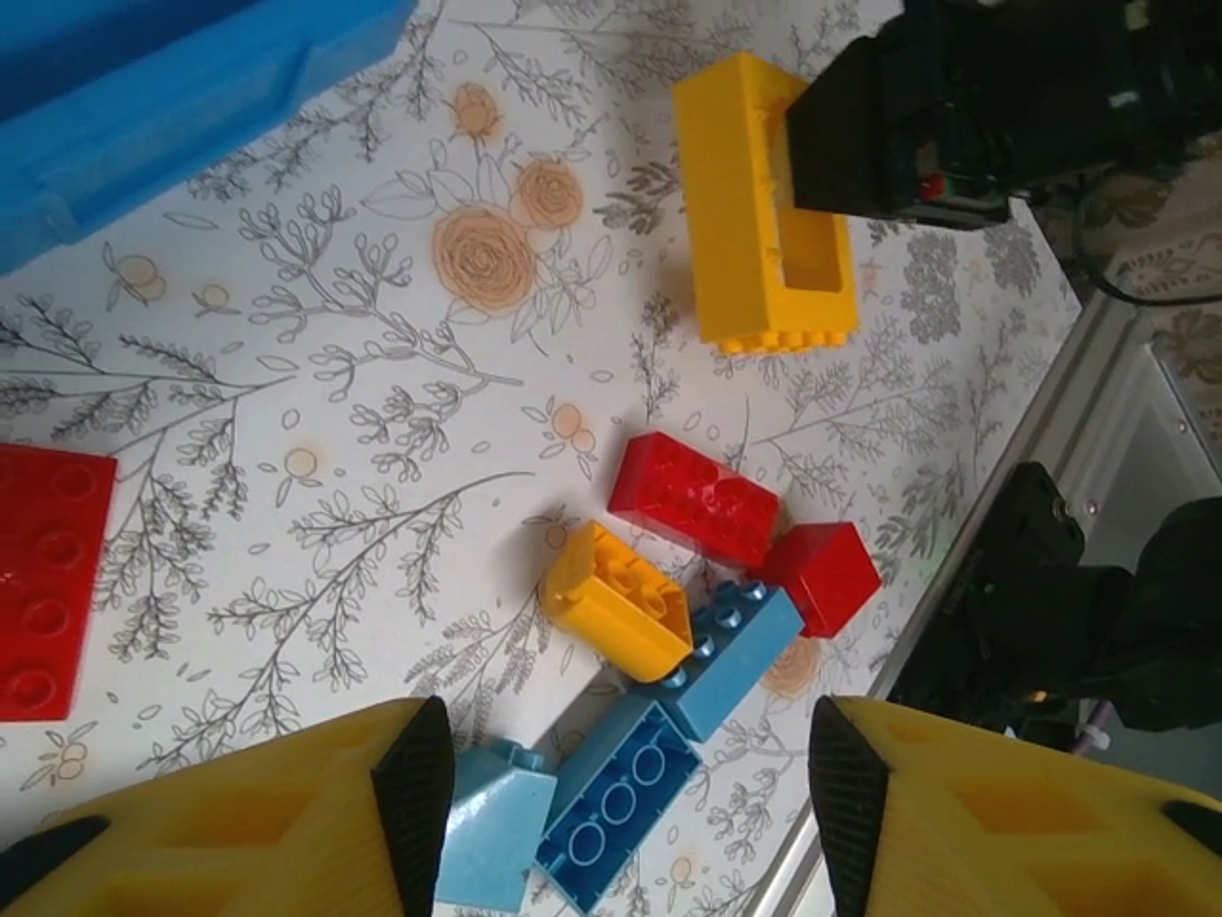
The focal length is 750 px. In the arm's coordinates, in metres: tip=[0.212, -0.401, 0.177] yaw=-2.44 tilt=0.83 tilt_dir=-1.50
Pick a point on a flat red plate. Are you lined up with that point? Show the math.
Flat red plate: at (48, 575)
Going straight down, the gripper lands at: (347, 659)
Error right in the image ≈ -0.074 m
Error up in the image ≈ 0.024 m
Image right, in the arm's axes = (cos(yaw), sin(yaw)) = (cos(-2.44), sin(-2.44)) = (-0.764, -0.645)
Image up, in the arm's axes = (-sin(yaw), cos(yaw)) = (0.645, -0.764)
Move = error right × image right + error up × image up = -0.074 × (-0.764, -0.645) + 0.024 × (0.645, -0.764) = (0.072, 0.029) m
Target = tip + move = (0.212, -0.401) + (0.072, 0.029) = (0.284, -0.372) m
Length of the move = √(0.072² + 0.029²) = 0.078 m
Lined up (within 0.02 m)? 0.078 ≥ 0.02, so no
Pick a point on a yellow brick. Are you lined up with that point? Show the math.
Yellow brick: at (615, 598)
Going straight down, the gripper lands at: (347, 659)
Error right in the image ≈ 0.074 m
Error up in the image ≈ 0.016 m
Image right, in the arm's axes = (cos(yaw), sin(yaw)) = (cos(-2.44), sin(-2.44)) = (-0.764, -0.645)
Image up, in the arm's axes = (-sin(yaw), cos(yaw)) = (0.645, -0.764)
Move = error right × image right + error up × image up = 0.074 × (-0.764, -0.645) + 0.016 × (0.645, -0.764) = (-0.046, -0.060) m
Target = tip + move = (0.212, -0.401) + (-0.046, -0.060) = (0.166, -0.461) m
Length of the move = √((-0.046)² + (-0.060)²) = 0.076 m
Lined up (within 0.02 m)? 0.076 ≥ 0.02, so no
